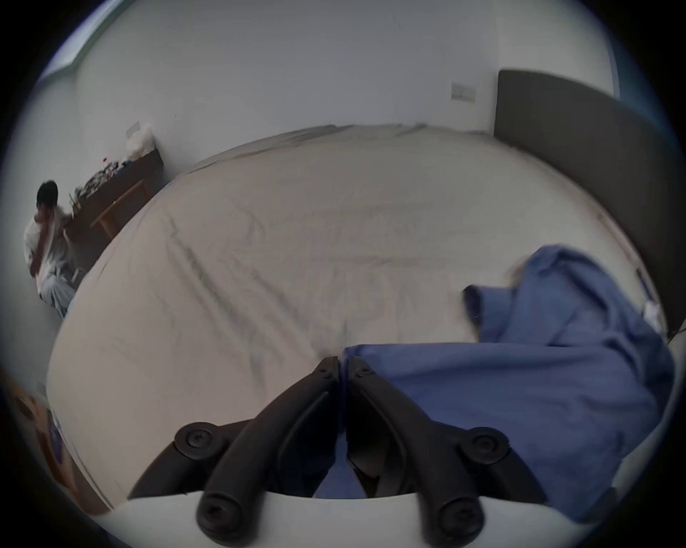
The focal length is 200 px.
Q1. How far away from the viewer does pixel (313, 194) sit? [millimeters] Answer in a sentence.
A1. Along the camera's viewing axis, pixel (313, 194) is 362 mm out.

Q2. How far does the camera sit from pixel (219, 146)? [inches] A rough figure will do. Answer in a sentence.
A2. Pixel (219, 146) appears at a camera distance of 37 in.

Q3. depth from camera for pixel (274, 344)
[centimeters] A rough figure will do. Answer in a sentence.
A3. From where the picture was taken, pixel (274, 344) is about 17 cm away.

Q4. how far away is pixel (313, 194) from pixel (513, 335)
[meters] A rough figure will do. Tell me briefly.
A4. Straight-line distance, pixel (513, 335) to pixel (313, 194): 0.37 m.

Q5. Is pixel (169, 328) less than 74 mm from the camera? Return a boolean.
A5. False

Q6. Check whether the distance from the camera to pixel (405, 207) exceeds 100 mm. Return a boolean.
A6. True

